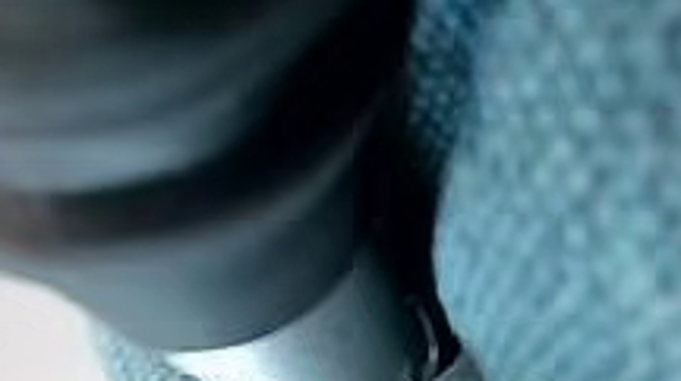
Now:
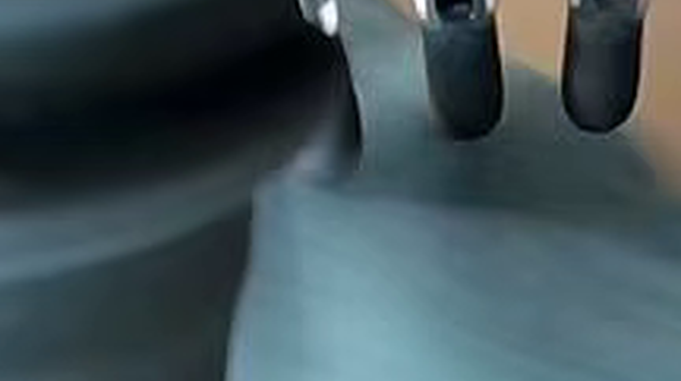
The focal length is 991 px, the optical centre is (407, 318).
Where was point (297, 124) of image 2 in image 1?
on the gripper
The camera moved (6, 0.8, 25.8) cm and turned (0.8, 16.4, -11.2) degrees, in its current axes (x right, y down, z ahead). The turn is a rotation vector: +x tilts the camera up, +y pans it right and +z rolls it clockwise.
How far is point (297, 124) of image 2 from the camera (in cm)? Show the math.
Same point in image 1: it moves with the camera, so can't triangulate
Depth by eye ≈ 6.7 cm
